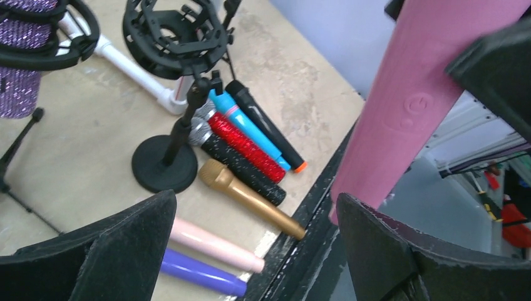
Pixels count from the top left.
1. Still short of the red glitter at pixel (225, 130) after the jaws advance 54 cm straight ahead?
Nope.
2. Determine if the end effector, advanced 5 cm along its pointing direction, would still be short of the purple glitter microphone.
Yep.
3. Estimate the left/right move needed to align the gripper with the red glitter. (Unit: cm)
left 7.6
4. Please say whether the purple glitter microphone lies to the right of the robot's hand.
Nope.
